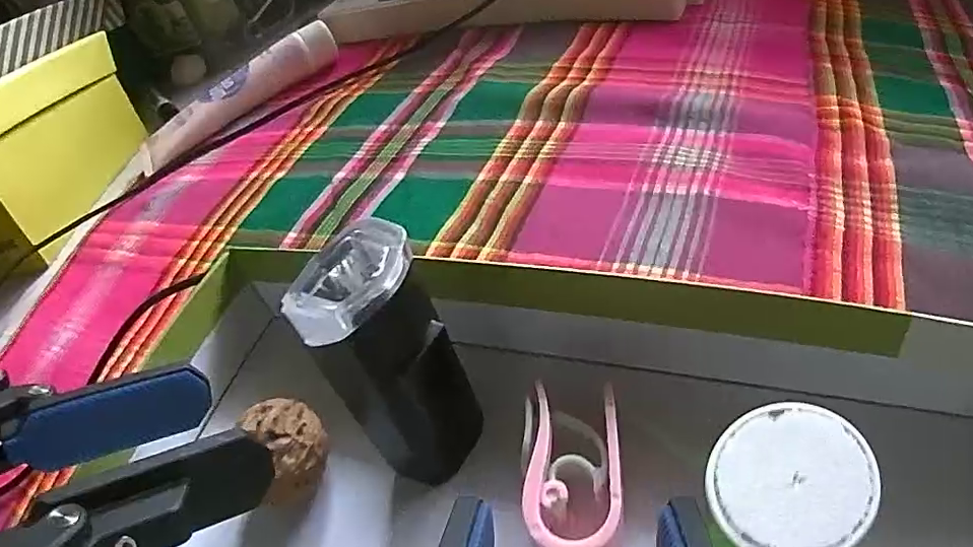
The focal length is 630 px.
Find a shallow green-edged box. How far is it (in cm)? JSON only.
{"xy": [959, 330], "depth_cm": 12.2}
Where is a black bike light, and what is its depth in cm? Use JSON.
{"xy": [391, 359], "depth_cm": 12.3}
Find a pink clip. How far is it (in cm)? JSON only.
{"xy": [574, 491], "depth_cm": 13.7}
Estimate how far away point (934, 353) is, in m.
0.129
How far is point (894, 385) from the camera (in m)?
0.141
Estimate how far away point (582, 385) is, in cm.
16.9
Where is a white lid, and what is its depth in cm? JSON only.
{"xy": [791, 481], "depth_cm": 11.1}
